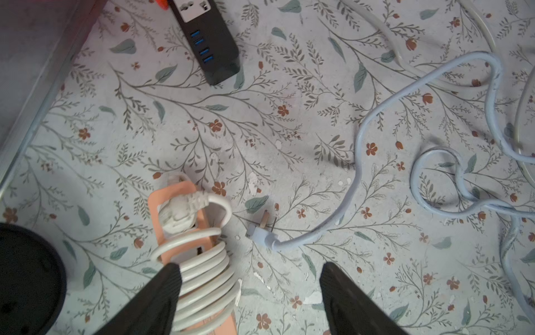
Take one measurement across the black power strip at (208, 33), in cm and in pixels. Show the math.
Real size ≈ 4.8 cm
Opposite edges: (188, 44), (226, 25)
Size in pixels = sqrt((226 - 188)^2 + (44 - 25)^2) = 42 px
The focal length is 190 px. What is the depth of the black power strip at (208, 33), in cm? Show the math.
Distance = focal length * real size / size in pixels = 190 * 4.8 / 42 = 21.7 cm
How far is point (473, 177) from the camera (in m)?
0.244
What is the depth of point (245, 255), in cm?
23.1
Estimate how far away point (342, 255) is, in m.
0.234
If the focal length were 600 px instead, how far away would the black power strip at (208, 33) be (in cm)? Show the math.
Distance = focal length * real size / size in pixels = 600 * 4.8 / 42 = 68.6 cm
